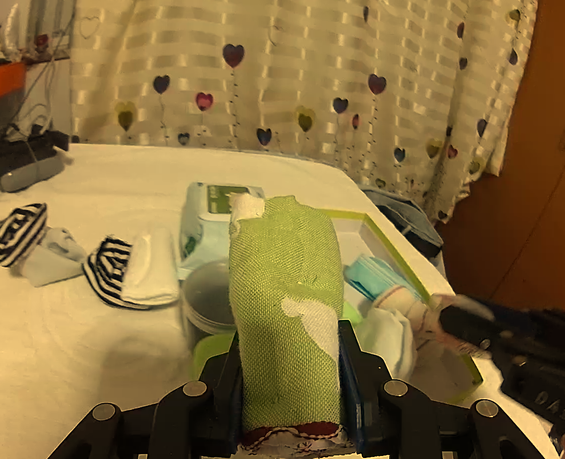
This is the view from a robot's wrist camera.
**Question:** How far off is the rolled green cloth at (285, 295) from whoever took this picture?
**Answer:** Roughly 3.9 inches.

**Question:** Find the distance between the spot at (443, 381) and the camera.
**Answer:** Somewhere near 9.4 inches.

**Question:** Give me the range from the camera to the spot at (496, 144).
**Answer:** Around 33.6 inches.

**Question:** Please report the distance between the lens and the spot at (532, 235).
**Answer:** It's about 29.3 inches away.

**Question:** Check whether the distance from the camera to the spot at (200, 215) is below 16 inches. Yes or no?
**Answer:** Yes.

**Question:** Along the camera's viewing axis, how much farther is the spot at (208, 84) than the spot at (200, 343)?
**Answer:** 20.6 inches.

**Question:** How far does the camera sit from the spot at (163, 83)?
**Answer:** Approximately 24.9 inches.

